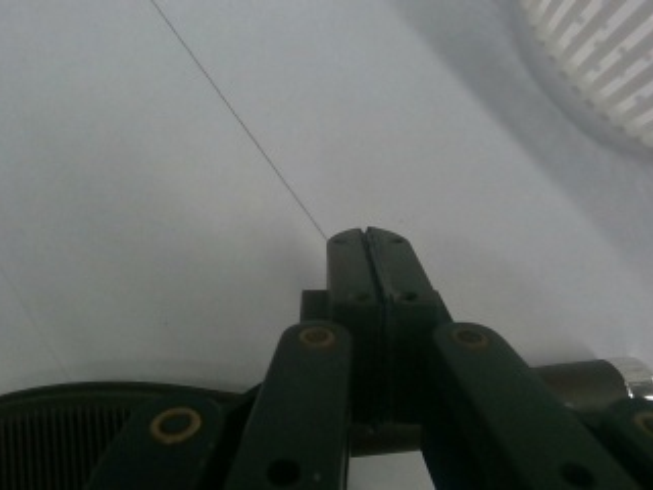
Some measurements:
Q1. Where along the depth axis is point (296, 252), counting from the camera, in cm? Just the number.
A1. 14.5

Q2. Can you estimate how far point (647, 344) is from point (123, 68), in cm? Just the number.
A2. 19.7

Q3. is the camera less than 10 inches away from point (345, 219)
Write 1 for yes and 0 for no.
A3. 1

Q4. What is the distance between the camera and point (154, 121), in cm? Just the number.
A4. 15.1

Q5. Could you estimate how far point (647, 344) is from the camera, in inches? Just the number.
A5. 5.5

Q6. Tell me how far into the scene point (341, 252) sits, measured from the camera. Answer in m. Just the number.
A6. 0.091

